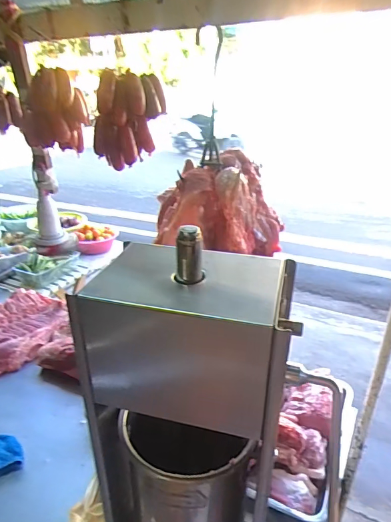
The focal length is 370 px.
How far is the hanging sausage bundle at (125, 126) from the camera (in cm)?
68.7
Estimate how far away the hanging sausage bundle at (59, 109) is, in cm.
74.6
